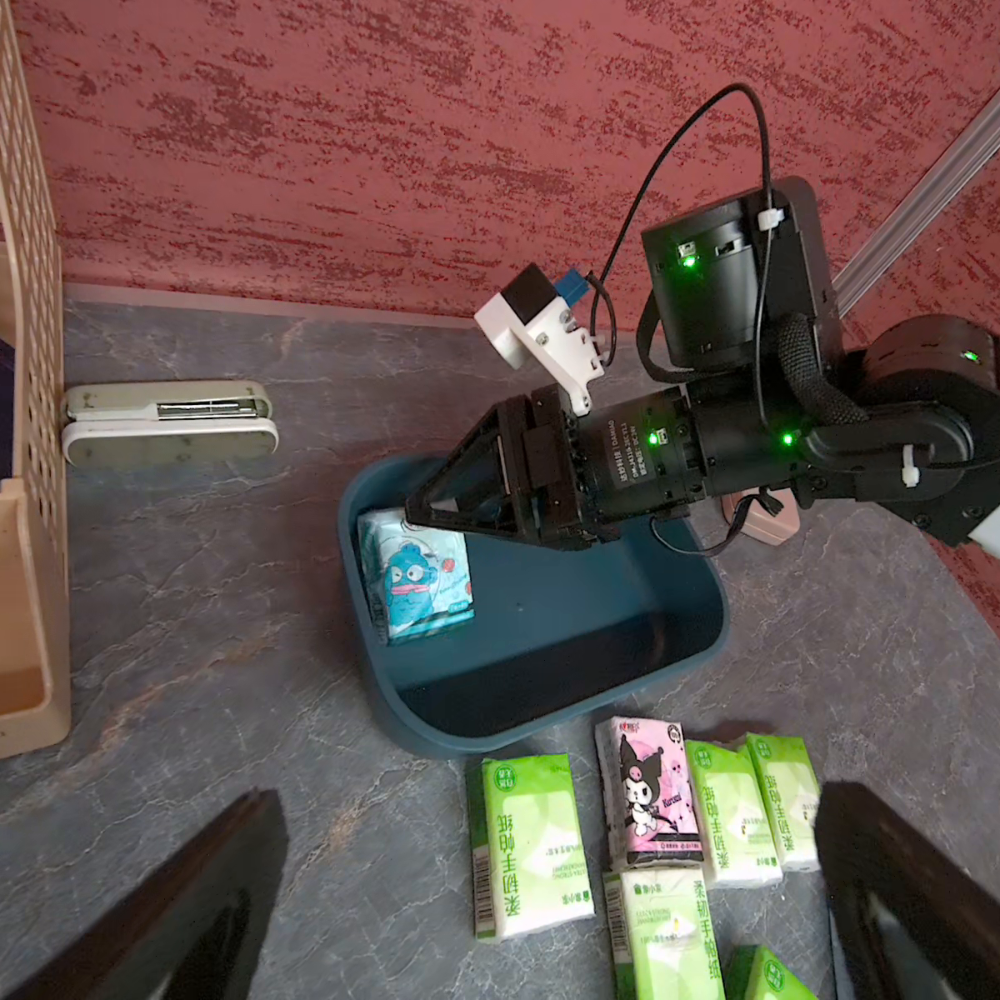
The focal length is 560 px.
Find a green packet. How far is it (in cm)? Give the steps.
Location: (533, 880)
Endpoints: (472, 851), (580, 842)
Size in pixels = √((580 - 472)² + (851 - 842)²) = 108 px
Actual size ≈ 5.6 cm
Depth = focal length · actual size / size in pixels = 560 · 5.6 / 108 = 29.0 cm
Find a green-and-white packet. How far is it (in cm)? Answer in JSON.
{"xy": [733, 817], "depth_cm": 34.0}
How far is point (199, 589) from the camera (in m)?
0.307
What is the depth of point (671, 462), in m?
0.267
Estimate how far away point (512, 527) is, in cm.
28.2
